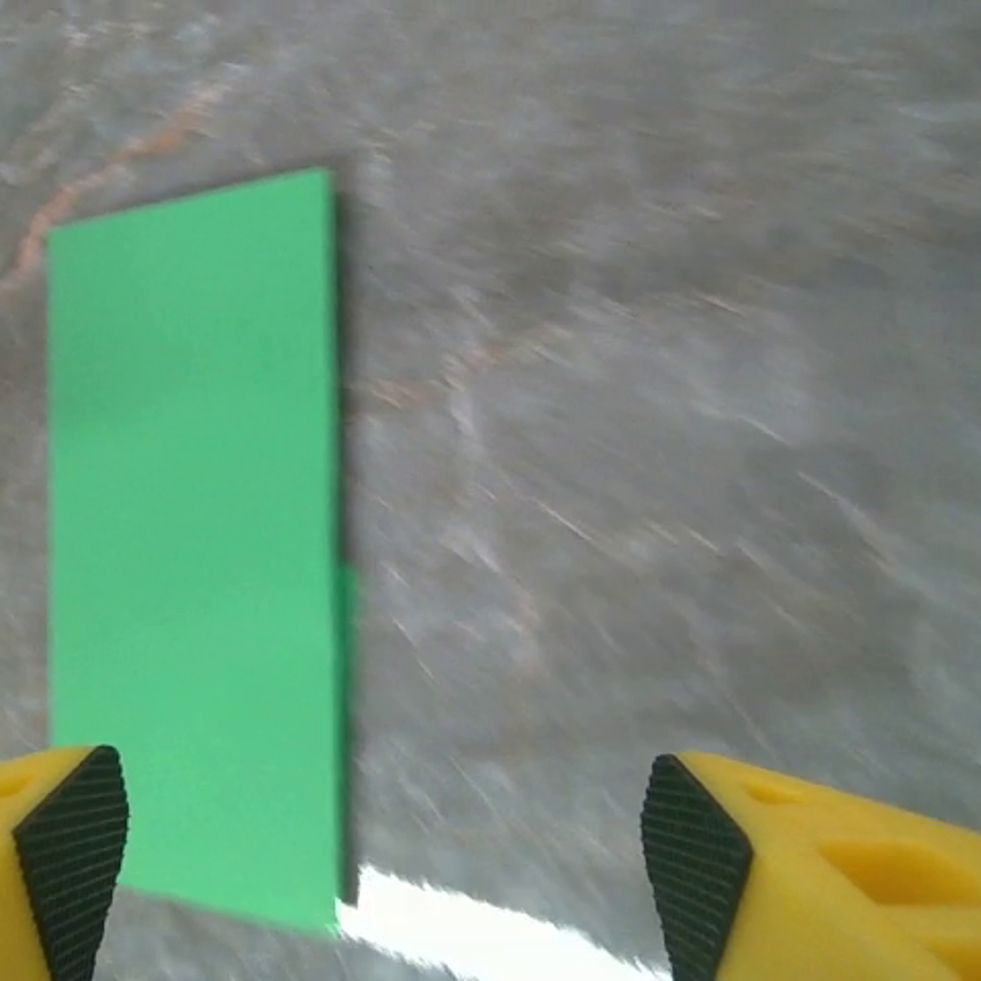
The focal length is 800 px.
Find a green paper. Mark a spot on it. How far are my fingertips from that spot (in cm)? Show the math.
Where the fingertips would meet: pixel (385, 784), depth ≈ 9.3 cm
Green paper: pixel (199, 603), depth ≈ 21.7 cm
Ahead = object depth - fingertip depth = 21.7 - 9.3 = 12.4 cm
Right of the fingertips ≈ -5.0 cm
Down from the fingertips ≈ -0.3 cm
Total distance = √(ahead² + right² + down²) = √(12.4² + (-5.0)² + (-0.3)²) = 13.4 cm
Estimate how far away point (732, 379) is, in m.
0.163
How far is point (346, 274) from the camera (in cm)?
20.4
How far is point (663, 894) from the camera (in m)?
0.088
